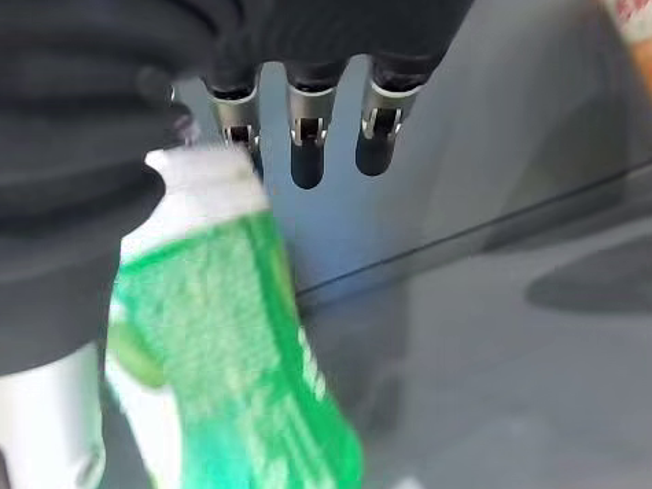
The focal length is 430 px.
Input: Can you tell how far point (x=412, y=17) is from the camera? No need to be exact. Don't use digits.
Output: Three inches
Input: Distance of point (x=335, y=486) relative to point (x=534, y=15)? No need to be exact. Don't use digits.
Output: Thirteen inches
Input: Who's farther from the camera here, point (x=335, y=486) or point (x=481, y=94)?
Output: Point (x=481, y=94)
Input: Which is closer to where the photo was taken from, point (x=534, y=15) or point (x=194, y=394)?
Output: Point (x=194, y=394)
Input: How far would I have to move to get from point (x=154, y=294) to point (x=194, y=394) in a straight line? No need to be exact. Don't use digits.
Output: One inch
Input: depth of point (x=154, y=294)
No need to be exact. Don't use digits.
Output: Four inches
Input: depth of point (x=239, y=415)
No need to be exact. Don't use digits.
Output: Four inches
Input: How distant is point (x=239, y=415) from point (x=481, y=94)? No need to be exact. Don't use digits.
Output: Twelve inches
